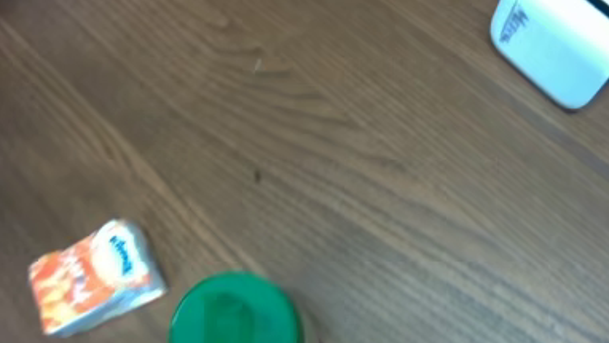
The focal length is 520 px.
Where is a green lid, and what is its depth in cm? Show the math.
Location: (236, 329)
Endpoints: (169, 338), (302, 338)
Apparent size = 302 - 169 = 133 px
Real size: about 6.6 cm
Depth = focal length * real size / apparent size = 520 * 6.6 / 133 = 25.8 cm
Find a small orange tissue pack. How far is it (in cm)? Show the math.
Location: (94, 279)
Endpoints: (36, 303), (148, 253)
Apparent size = sqrt((148 - 36)^2 + (303 - 253)^2) = 123 px
Real size: about 7.8 cm
Depth = focal length * real size / apparent size = 520 * 7.8 / 123 = 33.0 cm
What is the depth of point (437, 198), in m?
0.351
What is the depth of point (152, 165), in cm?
37.7
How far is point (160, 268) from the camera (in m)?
0.355
